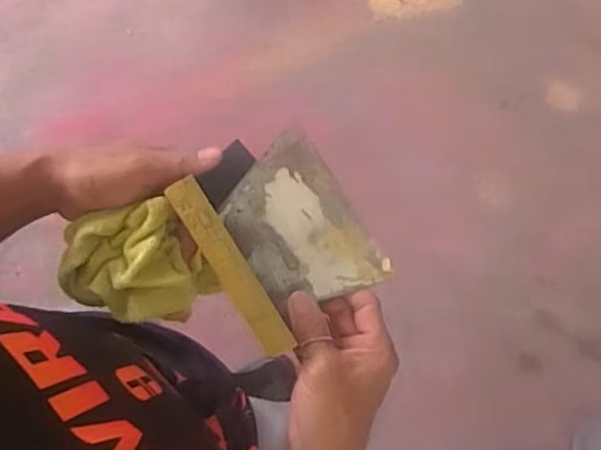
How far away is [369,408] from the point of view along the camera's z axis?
46.2cm

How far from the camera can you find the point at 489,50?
1.544 metres

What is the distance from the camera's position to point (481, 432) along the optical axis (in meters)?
1.354

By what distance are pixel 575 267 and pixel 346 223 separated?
1139 millimetres

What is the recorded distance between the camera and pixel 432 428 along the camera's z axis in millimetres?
1379

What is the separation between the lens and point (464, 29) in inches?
62.14

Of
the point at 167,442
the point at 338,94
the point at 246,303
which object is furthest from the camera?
the point at 338,94

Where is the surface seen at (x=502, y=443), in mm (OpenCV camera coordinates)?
(420, 456, 1340)

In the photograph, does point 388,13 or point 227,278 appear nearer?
point 227,278

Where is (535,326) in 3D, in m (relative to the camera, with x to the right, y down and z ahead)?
(0.516, 0.225, 1.418)

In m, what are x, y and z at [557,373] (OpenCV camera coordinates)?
(0.548, 0.317, 1.376)

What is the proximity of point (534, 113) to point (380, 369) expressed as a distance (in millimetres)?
1221

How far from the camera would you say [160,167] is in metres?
0.463

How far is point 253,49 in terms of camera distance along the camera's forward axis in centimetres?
156.5

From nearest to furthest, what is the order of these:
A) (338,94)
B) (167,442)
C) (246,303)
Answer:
(167,442), (246,303), (338,94)

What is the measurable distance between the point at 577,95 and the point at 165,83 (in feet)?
3.256

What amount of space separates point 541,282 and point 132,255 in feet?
3.897

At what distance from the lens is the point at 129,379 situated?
0.420 m

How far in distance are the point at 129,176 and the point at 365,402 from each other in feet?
0.765

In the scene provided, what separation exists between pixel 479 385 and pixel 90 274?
3.597ft

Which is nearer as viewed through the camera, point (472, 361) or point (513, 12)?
point (472, 361)

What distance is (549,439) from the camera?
1322 mm
